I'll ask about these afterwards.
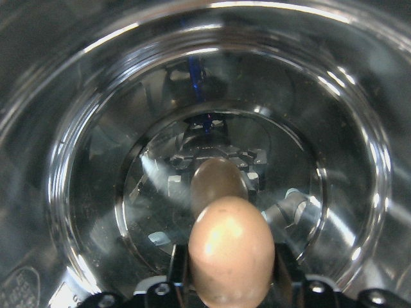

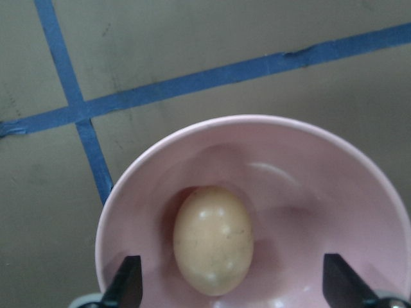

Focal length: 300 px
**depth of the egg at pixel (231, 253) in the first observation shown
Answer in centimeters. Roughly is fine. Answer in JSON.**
{"estimate_cm": 13}

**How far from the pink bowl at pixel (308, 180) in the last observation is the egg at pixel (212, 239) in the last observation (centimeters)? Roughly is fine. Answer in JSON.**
{"estimate_cm": 6}

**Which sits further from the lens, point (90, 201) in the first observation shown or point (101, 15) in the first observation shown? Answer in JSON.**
{"estimate": "point (90, 201) in the first observation shown"}

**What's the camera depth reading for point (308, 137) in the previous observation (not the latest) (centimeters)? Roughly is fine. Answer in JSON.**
{"estimate_cm": 19}

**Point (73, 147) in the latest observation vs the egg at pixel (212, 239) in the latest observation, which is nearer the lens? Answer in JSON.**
{"estimate": "egg at pixel (212, 239) in the latest observation"}

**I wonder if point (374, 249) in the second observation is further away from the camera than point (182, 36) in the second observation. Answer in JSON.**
{"estimate": false}

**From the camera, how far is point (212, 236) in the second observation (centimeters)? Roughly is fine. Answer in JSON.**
{"estimate_cm": 15}

